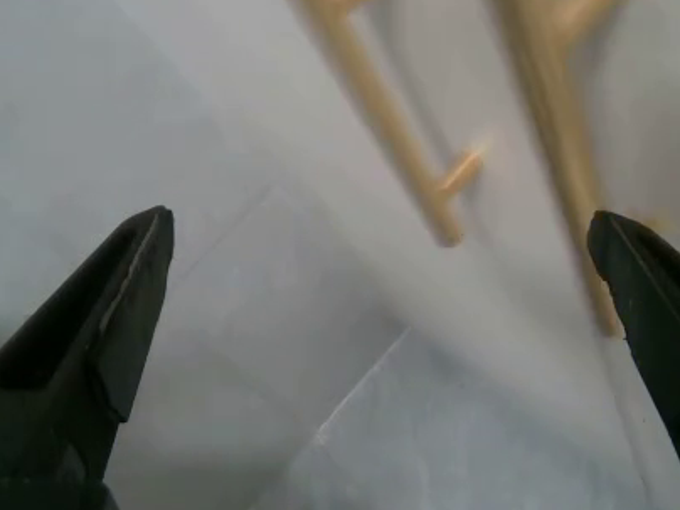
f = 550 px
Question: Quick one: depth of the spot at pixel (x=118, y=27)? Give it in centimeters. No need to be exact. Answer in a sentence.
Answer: The depth is 46 centimetres.

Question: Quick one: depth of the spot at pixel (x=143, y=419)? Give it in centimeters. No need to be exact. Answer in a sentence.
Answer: The depth is 69 centimetres.

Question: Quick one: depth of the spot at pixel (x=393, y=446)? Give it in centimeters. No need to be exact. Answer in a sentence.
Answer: The depth is 79 centimetres.

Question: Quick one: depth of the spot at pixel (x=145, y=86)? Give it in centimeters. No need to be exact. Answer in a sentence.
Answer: The depth is 50 centimetres.

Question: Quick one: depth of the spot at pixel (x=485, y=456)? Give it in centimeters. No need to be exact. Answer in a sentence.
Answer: The depth is 72 centimetres.

